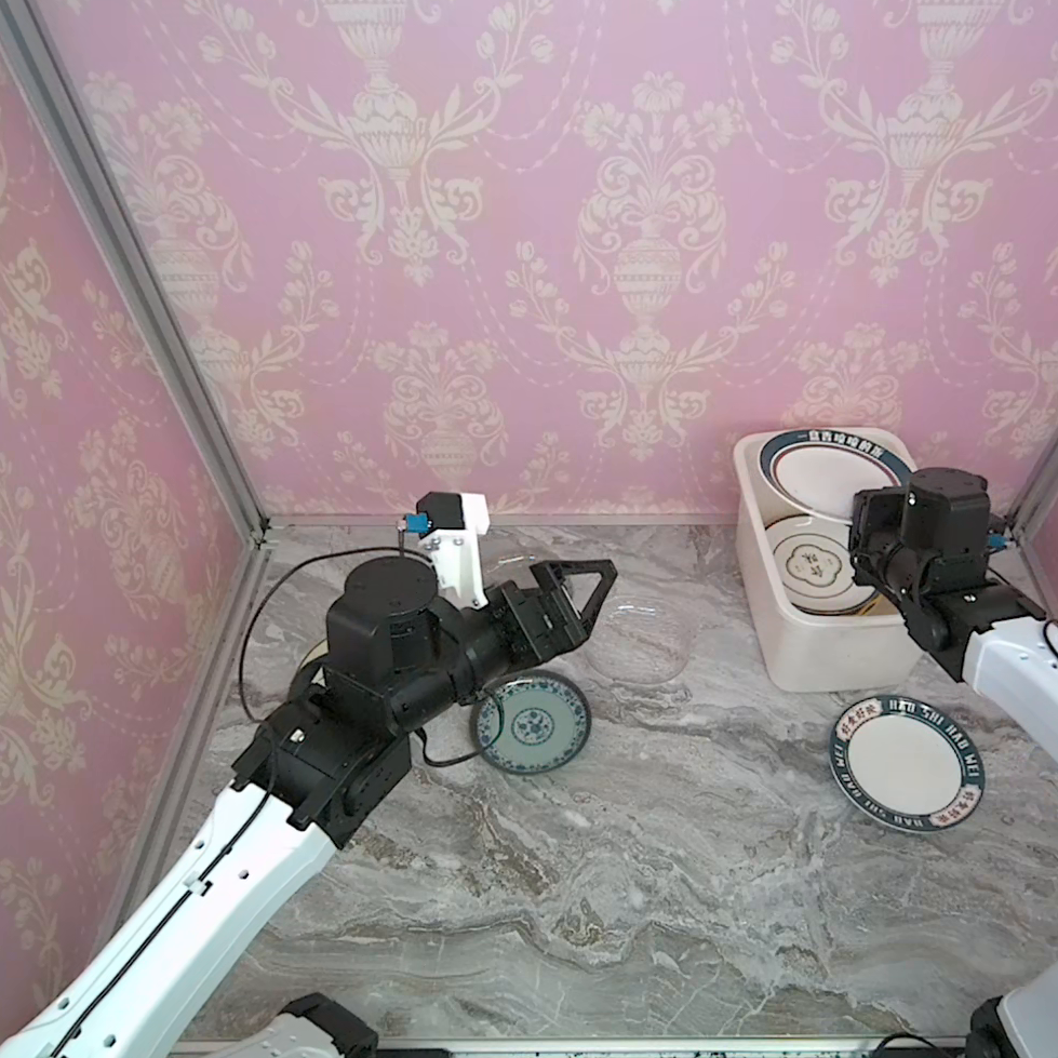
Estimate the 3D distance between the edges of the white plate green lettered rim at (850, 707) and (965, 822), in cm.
18.1
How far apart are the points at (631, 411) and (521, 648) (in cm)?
62.3
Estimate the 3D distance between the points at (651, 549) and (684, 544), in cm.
5.4
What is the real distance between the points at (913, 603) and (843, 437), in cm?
33.6
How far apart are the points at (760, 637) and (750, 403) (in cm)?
32.4
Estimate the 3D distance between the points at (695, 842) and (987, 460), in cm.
72.7
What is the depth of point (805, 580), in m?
1.12
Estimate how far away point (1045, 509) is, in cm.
122.7
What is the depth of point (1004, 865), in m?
0.90
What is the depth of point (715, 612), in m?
1.13
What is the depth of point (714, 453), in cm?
117.8
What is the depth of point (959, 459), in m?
1.19
